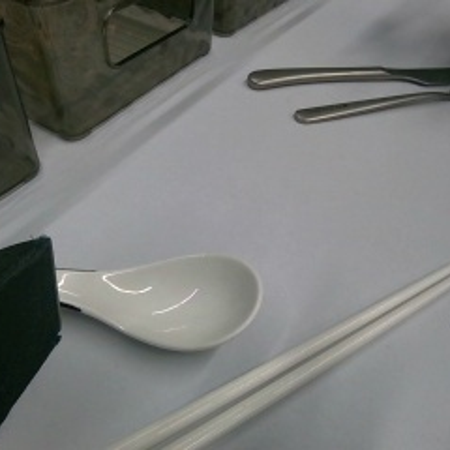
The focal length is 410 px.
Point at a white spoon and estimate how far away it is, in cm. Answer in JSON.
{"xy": [173, 300], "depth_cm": 17.3}
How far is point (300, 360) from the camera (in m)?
0.161
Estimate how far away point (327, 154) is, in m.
0.246
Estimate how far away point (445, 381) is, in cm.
16.0
